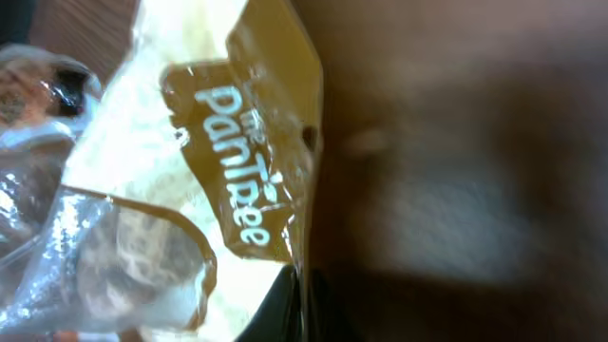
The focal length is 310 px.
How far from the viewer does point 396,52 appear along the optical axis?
0.281 ft

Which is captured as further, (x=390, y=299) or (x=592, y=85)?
(x=390, y=299)

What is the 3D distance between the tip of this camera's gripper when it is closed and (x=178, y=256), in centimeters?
4.1

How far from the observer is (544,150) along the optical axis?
0.224ft

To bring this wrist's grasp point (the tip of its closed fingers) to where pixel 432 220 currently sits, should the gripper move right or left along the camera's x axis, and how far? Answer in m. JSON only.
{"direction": "right", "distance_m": 0.035}

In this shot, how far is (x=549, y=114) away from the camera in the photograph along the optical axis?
6.7 cm

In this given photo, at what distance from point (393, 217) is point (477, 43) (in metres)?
0.05

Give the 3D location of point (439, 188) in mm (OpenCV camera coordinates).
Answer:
(36, 5, 80)

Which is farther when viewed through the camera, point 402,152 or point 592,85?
point 402,152

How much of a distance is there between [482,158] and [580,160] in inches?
0.72

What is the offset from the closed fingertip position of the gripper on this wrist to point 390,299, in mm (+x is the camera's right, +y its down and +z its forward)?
(26, 3, -5)

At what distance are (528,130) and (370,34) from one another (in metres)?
0.05

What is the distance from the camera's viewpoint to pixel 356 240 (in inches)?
3.74

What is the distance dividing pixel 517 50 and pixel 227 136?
0.244 feet

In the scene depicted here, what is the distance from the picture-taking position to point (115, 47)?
0.18m

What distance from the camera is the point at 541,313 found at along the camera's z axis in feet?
0.23

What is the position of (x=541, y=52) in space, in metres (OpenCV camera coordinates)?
(0.053, -0.026, 0.067)

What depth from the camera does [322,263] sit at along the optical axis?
99mm

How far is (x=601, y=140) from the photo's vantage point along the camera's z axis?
0.206 feet

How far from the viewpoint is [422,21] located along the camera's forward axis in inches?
3.20

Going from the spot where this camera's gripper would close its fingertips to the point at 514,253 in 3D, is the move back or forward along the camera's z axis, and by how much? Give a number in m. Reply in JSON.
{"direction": "back", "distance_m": 0.023}

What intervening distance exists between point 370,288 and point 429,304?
0.055ft

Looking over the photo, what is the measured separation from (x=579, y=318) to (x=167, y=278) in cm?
11.0

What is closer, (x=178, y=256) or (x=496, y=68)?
(x=496, y=68)

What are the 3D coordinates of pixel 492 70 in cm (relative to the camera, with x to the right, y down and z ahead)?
(4.5, -2.3, 7.2)
